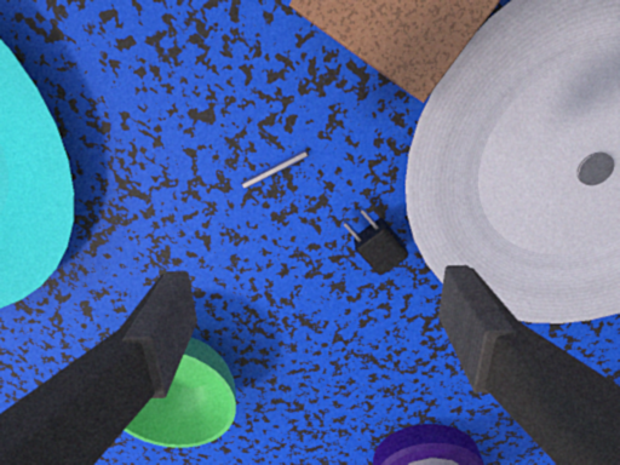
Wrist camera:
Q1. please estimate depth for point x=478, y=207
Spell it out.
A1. twenty-three centimetres

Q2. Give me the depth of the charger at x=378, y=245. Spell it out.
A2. twenty-three centimetres

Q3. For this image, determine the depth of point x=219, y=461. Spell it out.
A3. thirty-five centimetres

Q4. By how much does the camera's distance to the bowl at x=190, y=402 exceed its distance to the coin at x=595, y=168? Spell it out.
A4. eight centimetres

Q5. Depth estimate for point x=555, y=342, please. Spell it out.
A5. twenty-eight centimetres

